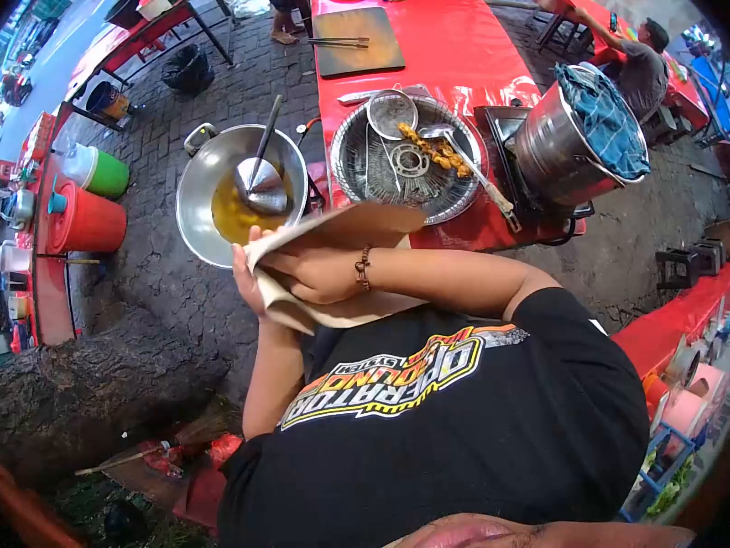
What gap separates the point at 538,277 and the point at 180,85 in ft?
7.319

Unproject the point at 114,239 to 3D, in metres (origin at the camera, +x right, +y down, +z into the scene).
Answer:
(-1.866, -0.252, 1.453)

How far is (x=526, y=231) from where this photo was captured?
2.178ft

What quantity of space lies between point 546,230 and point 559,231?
0.049 metres

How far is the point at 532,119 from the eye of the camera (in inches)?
17.89

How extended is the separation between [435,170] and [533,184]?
250 mm

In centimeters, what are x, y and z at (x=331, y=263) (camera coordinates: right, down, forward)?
(-4.4, -1.3, 37.1)

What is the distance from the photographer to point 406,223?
0.467 m

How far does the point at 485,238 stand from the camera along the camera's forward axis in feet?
2.224

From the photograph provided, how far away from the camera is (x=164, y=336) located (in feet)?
4.392

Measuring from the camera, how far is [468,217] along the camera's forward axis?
69.1cm

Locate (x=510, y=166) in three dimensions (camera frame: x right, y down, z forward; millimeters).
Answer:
(371, -270, 603)

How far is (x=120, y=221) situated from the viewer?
1.483 meters

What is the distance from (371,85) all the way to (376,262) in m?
0.663

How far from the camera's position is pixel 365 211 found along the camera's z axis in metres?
0.443

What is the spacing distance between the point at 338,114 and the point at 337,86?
0.357 ft

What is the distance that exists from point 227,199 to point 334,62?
57.9 cm

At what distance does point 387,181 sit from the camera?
68.8cm
